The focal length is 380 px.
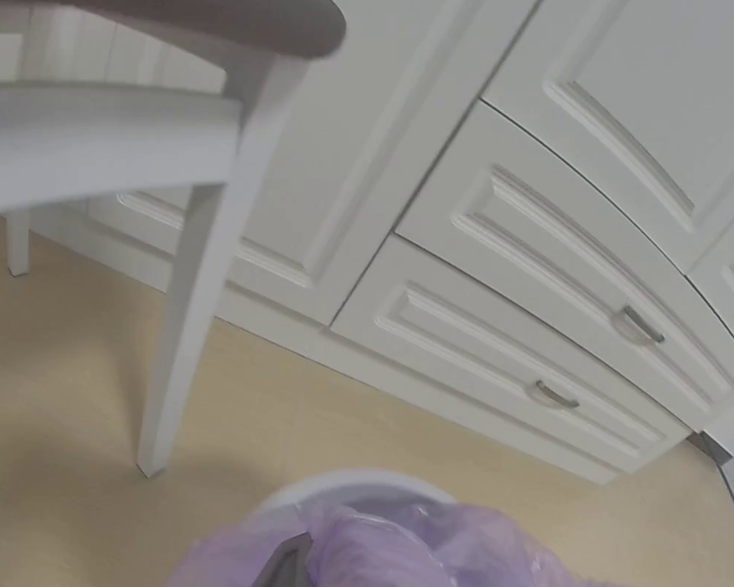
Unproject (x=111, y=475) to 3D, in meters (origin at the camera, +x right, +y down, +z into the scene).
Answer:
(-0.272, 0.191, 0.322)

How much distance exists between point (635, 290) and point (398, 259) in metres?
0.35

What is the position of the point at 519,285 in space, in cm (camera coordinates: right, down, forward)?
(20.6, -1.4, 50.9)

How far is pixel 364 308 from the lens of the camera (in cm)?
54.7

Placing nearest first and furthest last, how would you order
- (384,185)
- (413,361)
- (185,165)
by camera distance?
1. (185,165)
2. (384,185)
3. (413,361)

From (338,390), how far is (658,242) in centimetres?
52.0

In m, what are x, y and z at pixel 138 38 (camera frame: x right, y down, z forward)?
(-0.248, -0.302, 0.352)

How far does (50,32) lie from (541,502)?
3.548 feet

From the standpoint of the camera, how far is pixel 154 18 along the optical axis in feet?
0.27

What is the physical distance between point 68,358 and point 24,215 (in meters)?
0.21

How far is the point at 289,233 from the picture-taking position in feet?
1.61

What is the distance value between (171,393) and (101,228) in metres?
0.38

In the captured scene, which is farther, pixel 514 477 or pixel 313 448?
pixel 514 477

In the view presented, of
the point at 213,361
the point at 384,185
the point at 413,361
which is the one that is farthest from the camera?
the point at 413,361

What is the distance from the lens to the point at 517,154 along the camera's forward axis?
0.42m

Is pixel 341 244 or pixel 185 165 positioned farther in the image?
pixel 341 244

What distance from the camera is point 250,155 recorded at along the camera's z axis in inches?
6.99

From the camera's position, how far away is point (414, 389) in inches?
25.35

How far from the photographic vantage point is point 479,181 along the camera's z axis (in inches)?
17.31

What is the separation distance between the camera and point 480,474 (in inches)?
24.54

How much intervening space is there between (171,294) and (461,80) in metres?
0.36

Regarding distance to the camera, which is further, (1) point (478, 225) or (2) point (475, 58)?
(1) point (478, 225)

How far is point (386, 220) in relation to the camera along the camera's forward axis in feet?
1.56
